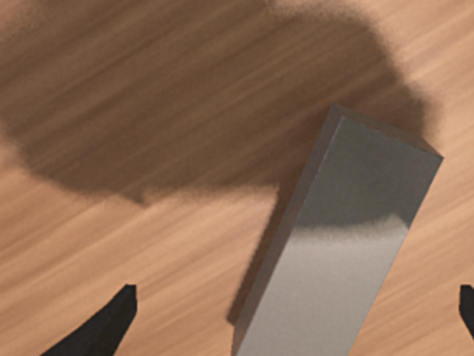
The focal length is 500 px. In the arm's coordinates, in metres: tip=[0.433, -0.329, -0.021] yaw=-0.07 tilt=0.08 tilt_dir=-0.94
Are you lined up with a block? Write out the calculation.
Block: pixel (333, 247)
Where the gripper would land: (294, 249)
Offset right in the image ~ 0.015 m
Offset up in the image ~ 0.001 m
Image right, in the arm's axes = (cos(yaw), sin(yaw)) = (cos(-0.07), sin(-0.07)) = (0.998, -0.070)
Image up, in the arm's axes = (-sin(yaw), cos(yaw)) = (0.070, 0.998)
Move = offset right * image right + offset up * image up = 0.015 * (0.998, -0.070) + 0.001 * (0.070, 0.998) = (0.015, 0.000) m
New position = tip + move = (0.433, -0.329) + (0.015, 0.000) = (0.448, -0.329) m
Length of the move = sqrt(0.015**2 + 0.000**2) = 0.015 m
Lined up (within 0.02 m)? 0.015 < 0.02, so yes
